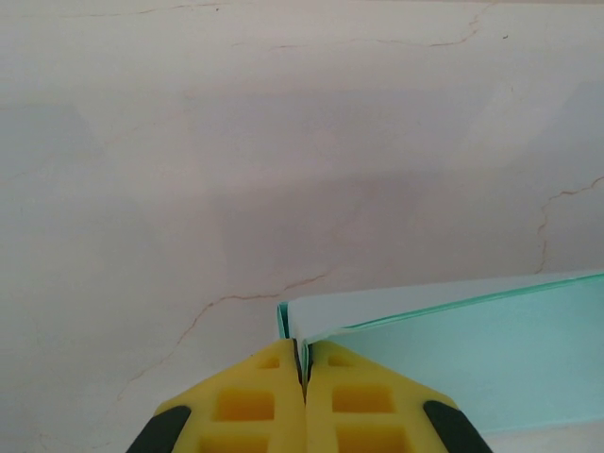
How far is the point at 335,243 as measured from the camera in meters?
0.231

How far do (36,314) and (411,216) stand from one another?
22.6 centimetres

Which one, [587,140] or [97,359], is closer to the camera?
[97,359]

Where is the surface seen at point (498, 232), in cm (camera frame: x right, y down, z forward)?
(13.0, 0.4, 24.5)

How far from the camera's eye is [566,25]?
1.189 ft

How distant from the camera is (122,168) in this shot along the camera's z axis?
0.801ft

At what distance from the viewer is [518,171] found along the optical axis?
0.271 meters

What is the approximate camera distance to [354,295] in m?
0.213

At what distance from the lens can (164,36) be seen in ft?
1.010

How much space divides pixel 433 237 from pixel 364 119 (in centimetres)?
10.5

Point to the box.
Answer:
[453,349]

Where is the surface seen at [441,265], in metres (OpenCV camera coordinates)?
(0.086, 0.025, 0.230)

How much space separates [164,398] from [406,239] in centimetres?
16.4

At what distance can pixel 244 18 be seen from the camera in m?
0.327

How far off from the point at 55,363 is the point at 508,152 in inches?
12.66

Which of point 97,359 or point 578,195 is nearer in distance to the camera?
point 97,359

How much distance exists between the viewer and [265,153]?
0.259 metres
